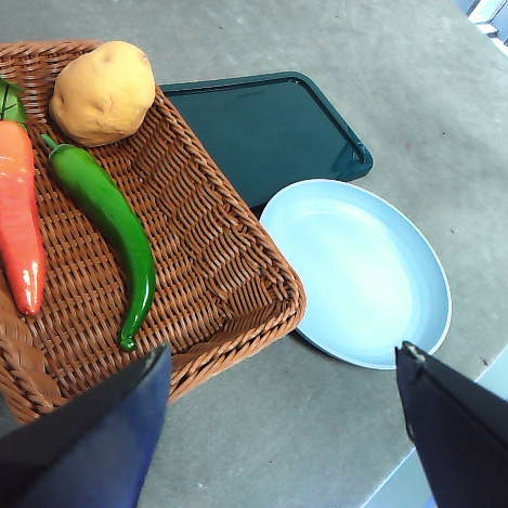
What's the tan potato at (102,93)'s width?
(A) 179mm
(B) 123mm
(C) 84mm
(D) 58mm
C
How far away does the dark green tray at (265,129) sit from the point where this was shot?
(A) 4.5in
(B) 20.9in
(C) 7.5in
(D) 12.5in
B
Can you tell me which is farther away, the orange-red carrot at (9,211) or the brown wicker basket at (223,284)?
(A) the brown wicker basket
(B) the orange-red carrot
A
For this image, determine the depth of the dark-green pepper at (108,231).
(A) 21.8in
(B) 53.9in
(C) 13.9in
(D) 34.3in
C
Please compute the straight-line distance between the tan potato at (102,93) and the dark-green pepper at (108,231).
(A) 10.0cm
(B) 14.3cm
A
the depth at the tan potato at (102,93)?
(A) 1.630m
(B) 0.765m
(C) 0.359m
C
